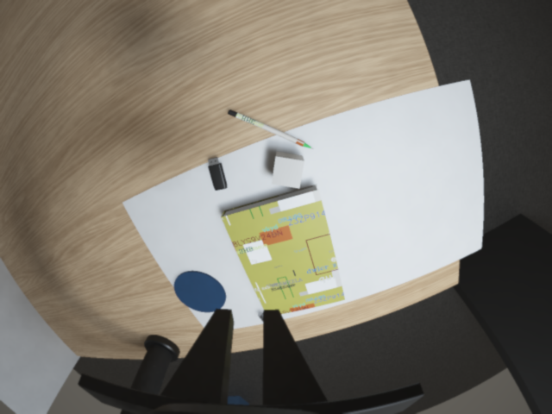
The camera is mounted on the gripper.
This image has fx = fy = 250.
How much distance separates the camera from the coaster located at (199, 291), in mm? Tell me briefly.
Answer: Estimated at 416 mm.
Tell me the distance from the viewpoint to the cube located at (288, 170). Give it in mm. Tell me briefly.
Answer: About 297 mm.
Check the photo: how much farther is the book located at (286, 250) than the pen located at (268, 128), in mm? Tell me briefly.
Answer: Just about 48 mm.
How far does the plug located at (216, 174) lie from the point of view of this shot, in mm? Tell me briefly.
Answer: Roughly 329 mm from the viewpoint.
